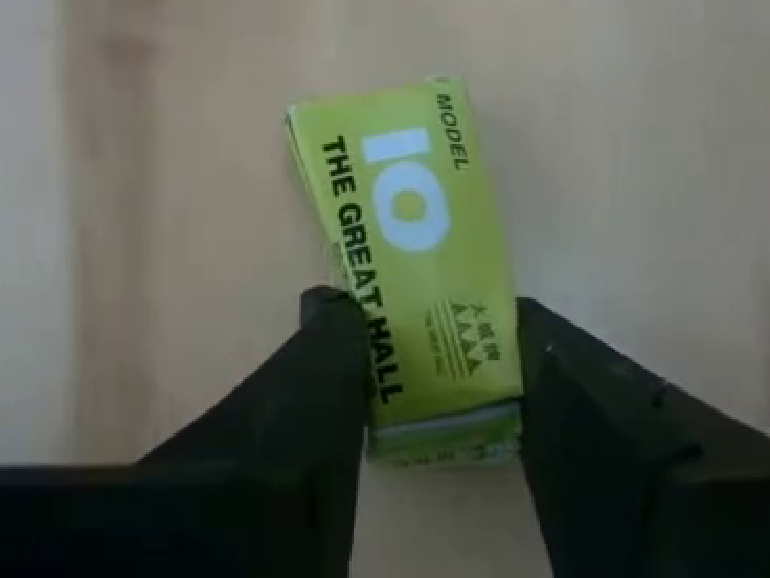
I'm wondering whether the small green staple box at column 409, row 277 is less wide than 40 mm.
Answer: yes
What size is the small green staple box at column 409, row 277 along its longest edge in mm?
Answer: 59 mm
